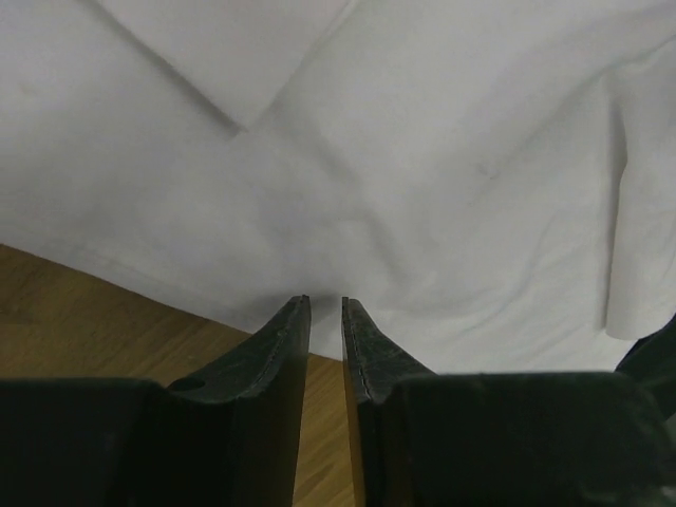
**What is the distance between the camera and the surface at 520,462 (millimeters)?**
30

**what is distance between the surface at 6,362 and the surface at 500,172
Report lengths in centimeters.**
18.7

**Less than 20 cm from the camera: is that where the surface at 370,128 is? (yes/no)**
yes

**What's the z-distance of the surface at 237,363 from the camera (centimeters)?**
8.5

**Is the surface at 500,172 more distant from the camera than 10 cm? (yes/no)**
yes

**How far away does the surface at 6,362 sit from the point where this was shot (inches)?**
5.1

